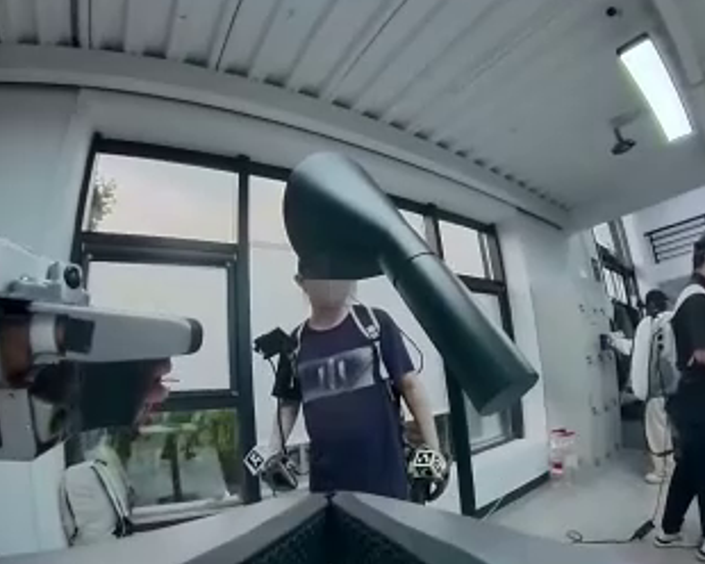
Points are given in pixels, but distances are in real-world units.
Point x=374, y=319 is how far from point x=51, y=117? 1.89 meters
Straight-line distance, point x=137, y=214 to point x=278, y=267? 0.90 meters
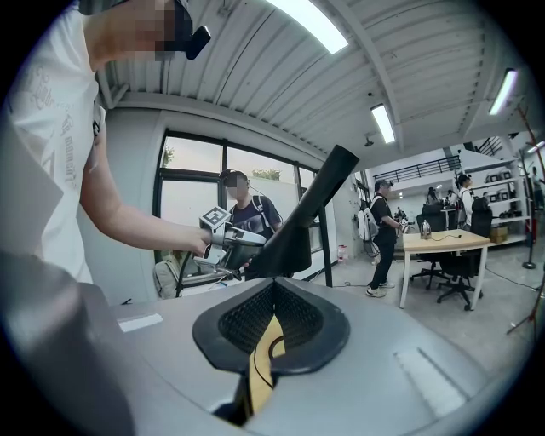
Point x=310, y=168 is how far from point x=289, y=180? 0.95 meters
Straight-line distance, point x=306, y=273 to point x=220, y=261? 2.31 meters
